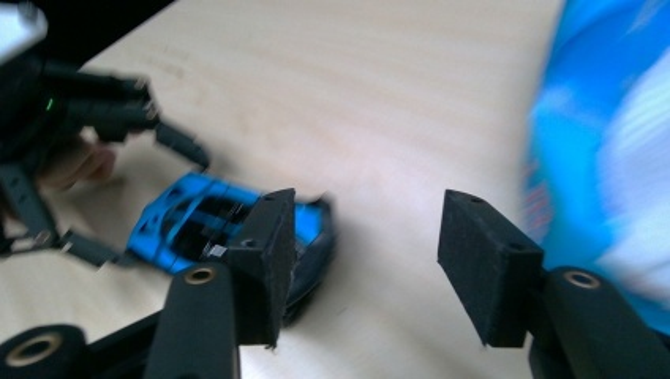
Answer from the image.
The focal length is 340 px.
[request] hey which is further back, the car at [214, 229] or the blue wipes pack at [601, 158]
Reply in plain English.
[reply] Comparing the blue wipes pack at [601, 158] and the car at [214, 229], the more distant object is the car.
